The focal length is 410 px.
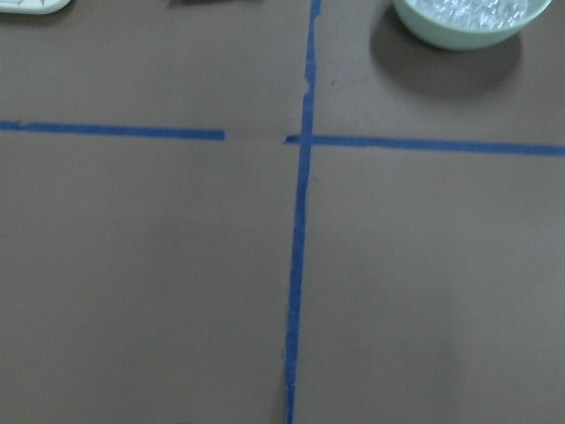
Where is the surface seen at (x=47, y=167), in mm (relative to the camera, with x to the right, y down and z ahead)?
(-211, -39, 365)

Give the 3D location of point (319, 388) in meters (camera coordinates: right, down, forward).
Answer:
(0.026, 0.132, 0.304)

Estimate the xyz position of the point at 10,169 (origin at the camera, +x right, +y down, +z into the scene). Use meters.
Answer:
(-0.246, -0.037, 0.367)

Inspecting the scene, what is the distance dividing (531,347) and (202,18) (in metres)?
0.403

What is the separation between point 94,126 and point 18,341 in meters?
0.192

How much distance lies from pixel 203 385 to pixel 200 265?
9.1cm

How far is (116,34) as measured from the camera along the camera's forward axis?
0.399 metres

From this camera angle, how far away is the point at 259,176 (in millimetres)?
351

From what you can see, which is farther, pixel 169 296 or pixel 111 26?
pixel 111 26

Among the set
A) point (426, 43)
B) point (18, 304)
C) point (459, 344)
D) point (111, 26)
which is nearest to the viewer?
point (459, 344)

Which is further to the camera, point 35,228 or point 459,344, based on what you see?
point 35,228

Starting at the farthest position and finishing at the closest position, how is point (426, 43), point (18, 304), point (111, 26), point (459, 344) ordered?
point (111, 26), point (426, 43), point (18, 304), point (459, 344)

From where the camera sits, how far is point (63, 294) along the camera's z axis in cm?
33.4

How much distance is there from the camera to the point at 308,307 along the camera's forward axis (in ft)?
1.050

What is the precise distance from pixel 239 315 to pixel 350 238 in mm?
108

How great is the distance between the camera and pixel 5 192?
36.1 cm

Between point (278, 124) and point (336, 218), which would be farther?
point (278, 124)

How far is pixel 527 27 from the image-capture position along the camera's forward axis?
37.5 cm

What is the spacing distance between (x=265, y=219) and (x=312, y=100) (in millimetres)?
118

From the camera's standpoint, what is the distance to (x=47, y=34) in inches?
15.89

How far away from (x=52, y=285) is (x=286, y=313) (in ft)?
0.638

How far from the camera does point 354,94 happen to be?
0.367m

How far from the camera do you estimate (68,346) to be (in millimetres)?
323
